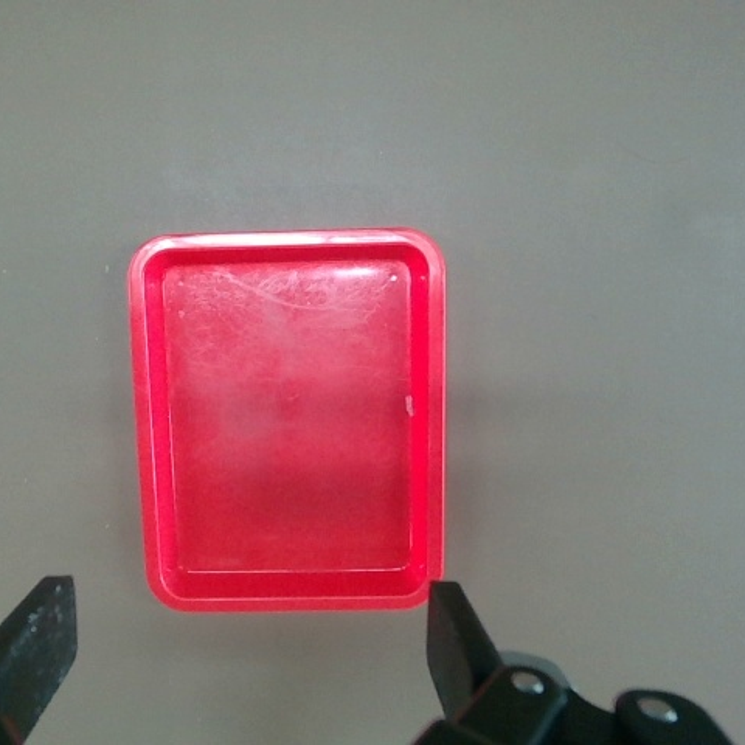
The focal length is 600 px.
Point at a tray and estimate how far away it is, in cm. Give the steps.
Location: (287, 349)
Edge pixels: (284, 233), (293, 608)
Size in the image = √((293 - 284)² + (608 - 233)²) = 375 px
True size ≈ 33.3 cm
Depth = focal length · true size / size in the image = 600 · 33.3 / 375 = 53.3 cm
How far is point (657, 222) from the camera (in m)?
0.52
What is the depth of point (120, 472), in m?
0.56
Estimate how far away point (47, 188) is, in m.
0.53
